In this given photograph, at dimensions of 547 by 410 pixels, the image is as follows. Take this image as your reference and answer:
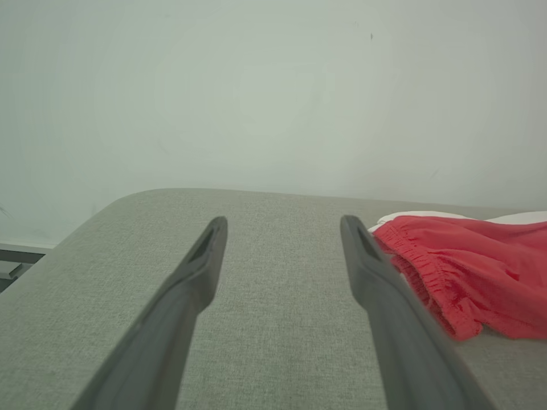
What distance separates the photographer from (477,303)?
20.2 centimetres

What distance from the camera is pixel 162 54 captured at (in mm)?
514

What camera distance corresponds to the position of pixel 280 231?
33.2cm

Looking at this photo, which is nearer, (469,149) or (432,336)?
(432,336)

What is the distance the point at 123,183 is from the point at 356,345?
1.988ft

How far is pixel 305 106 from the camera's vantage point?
53.9 cm

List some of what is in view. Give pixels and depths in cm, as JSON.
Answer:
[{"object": "garment", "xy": [509, 274], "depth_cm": 21.3}]

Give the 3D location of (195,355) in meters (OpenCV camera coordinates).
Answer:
(-0.057, 0.110, 0.198)

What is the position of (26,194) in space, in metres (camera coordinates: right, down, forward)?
(-0.594, -0.026, 0.657)

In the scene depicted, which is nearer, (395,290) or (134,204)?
(395,290)

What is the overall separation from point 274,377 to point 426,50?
1.852 ft

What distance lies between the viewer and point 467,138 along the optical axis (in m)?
0.54

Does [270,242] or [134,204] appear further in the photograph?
[134,204]

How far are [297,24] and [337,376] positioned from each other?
1.725ft

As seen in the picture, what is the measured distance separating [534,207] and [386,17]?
1.737ft

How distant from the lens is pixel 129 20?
0.49 metres

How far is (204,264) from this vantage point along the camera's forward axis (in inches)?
3.20

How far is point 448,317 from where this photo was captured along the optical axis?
19.2cm
